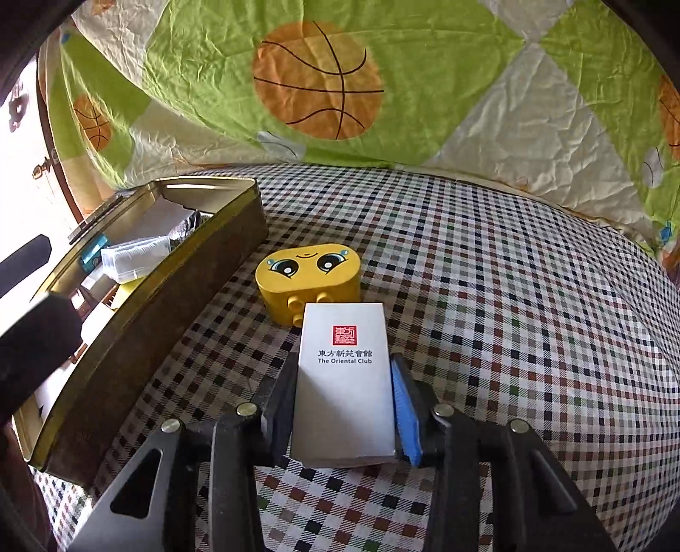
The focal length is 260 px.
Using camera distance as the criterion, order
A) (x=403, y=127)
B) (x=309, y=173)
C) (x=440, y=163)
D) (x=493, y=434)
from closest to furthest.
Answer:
1. (x=493, y=434)
2. (x=403, y=127)
3. (x=440, y=163)
4. (x=309, y=173)

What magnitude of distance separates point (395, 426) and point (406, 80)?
11.78 inches

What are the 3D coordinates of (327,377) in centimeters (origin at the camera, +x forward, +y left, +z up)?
(10.5, 0.7, -3.5)

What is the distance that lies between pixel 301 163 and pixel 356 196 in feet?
0.432

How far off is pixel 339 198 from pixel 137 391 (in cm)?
25.3

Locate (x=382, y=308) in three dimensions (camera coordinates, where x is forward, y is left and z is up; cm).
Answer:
(12.9, -2.0, -0.8)

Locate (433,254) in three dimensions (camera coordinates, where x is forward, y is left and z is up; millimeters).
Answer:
(200, -73, 31)

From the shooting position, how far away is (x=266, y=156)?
337mm

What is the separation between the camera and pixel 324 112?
24.8 cm

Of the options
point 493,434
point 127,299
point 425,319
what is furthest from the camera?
point 425,319

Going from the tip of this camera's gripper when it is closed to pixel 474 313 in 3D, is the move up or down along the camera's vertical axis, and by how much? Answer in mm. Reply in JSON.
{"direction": "up", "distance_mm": 22}

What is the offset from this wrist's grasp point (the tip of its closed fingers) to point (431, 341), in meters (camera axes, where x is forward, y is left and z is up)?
(0.018, -0.051, 0.007)

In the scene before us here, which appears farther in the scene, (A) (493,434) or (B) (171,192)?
(B) (171,192)

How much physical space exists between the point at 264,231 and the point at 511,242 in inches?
9.03

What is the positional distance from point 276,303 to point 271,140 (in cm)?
26.9

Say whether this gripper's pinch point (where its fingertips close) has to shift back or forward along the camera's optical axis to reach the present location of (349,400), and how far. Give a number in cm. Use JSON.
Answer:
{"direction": "back", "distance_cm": 3.1}

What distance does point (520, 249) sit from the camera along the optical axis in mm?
201

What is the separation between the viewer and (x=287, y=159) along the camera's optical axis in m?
0.335

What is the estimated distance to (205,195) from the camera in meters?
0.240

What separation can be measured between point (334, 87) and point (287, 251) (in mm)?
212

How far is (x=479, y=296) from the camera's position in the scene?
0.546ft

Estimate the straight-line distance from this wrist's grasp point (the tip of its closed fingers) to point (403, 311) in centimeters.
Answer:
5.6

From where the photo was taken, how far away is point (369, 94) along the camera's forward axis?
0.732 ft

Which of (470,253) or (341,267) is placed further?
(470,253)

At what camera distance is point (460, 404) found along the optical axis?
0.119m

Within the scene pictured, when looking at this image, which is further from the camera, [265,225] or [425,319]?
[265,225]

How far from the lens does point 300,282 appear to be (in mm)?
142
